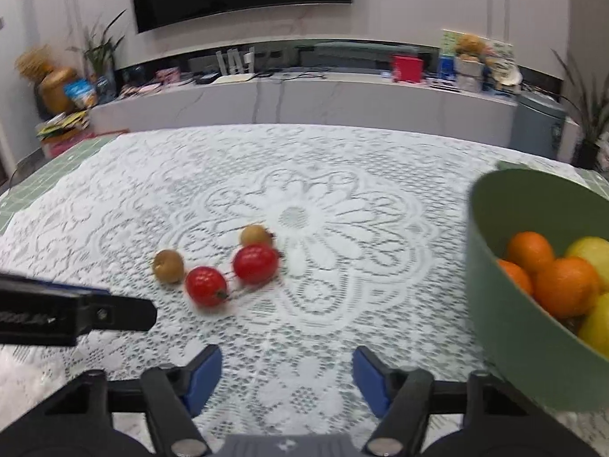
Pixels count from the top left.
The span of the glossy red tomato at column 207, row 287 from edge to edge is 3.0 cm.
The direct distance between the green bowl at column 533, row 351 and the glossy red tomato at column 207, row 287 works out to 20.1 cm.
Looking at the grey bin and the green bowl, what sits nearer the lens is the green bowl.
